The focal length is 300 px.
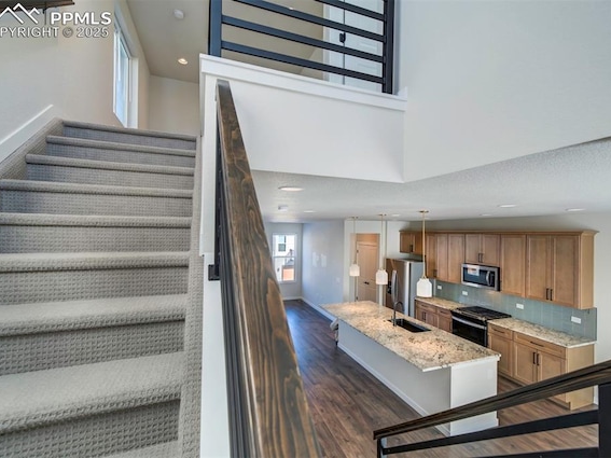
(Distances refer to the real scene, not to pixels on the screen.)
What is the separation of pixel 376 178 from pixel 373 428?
11.0ft

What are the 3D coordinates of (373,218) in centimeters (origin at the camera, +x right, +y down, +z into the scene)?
(140, -22, 606)

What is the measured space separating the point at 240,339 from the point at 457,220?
6442 mm

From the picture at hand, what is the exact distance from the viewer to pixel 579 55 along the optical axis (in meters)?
0.79

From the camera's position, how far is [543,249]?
4.25 metres

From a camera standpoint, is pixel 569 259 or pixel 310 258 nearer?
pixel 569 259

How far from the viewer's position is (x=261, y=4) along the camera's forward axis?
4.53 feet

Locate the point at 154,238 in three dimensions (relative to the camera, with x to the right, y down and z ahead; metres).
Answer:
(-0.82, 0.05, 1.69)

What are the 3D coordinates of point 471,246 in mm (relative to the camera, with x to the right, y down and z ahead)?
(3096, 321, 5413)

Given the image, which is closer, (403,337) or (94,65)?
(94,65)

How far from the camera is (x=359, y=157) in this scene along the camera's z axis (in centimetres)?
143

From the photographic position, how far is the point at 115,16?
3624 mm

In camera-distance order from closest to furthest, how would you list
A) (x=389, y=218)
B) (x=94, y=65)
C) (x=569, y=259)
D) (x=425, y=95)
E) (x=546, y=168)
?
(x=546, y=168)
(x=425, y=95)
(x=94, y=65)
(x=569, y=259)
(x=389, y=218)

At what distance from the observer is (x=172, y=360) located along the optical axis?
1203 mm

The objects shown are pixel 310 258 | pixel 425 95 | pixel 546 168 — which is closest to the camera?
pixel 546 168

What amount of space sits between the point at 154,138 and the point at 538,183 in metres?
2.81

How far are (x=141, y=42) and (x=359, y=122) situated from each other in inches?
197

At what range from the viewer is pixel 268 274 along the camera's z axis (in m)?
0.49

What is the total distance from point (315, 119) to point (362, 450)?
11.3 feet

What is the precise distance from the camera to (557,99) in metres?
0.85

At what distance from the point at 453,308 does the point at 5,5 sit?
6.29 metres

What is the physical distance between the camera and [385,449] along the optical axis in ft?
6.34
